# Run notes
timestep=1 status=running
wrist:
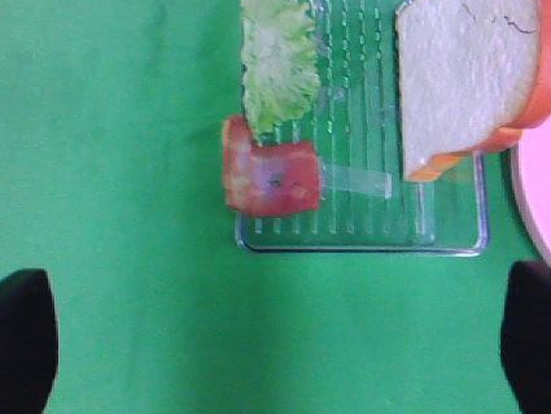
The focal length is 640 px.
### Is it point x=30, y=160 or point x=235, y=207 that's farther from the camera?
The farther one is point x=30, y=160.

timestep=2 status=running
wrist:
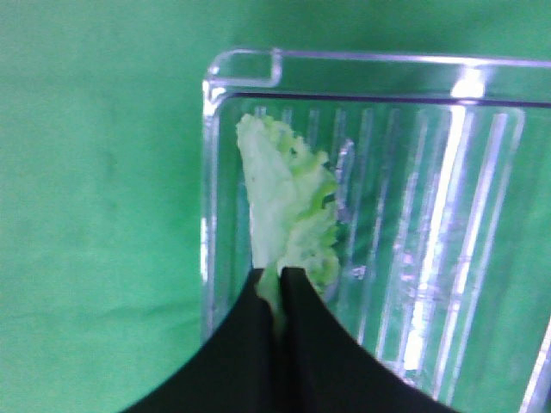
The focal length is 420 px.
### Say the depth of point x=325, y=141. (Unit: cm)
Close to 17.7 cm.

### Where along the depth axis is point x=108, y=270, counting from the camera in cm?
19.3 cm.

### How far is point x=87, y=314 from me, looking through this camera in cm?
Close to 20.0 cm.

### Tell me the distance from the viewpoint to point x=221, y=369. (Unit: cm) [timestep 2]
Maybe 7.1 cm.

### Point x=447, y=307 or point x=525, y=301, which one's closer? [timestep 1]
Going with point x=525, y=301.

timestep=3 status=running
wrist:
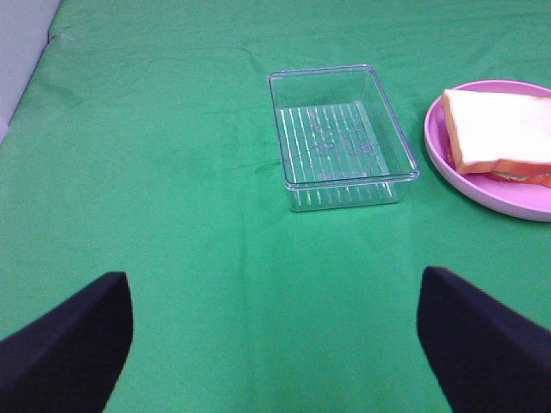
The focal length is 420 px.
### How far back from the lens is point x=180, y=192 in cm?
The camera is 46.6 cm from point x=180, y=192.

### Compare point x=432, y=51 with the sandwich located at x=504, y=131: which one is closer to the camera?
It looks like the sandwich located at x=504, y=131 is nearer.

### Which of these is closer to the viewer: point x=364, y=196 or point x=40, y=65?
Should be point x=364, y=196.

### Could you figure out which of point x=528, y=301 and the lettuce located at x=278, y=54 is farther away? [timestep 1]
The lettuce located at x=278, y=54 sits farther back.

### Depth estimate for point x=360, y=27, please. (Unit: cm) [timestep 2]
About 16.4 cm.

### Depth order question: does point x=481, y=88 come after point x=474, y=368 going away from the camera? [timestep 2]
No.

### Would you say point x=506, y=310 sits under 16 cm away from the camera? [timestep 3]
Yes.

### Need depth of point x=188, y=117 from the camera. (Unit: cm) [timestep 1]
Looks like 37.2 cm.

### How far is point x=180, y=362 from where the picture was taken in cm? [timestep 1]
Approximately 35.4 cm.

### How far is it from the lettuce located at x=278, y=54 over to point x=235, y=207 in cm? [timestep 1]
13.4 cm or so.

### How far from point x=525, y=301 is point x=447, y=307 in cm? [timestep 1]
About 28.1 cm.

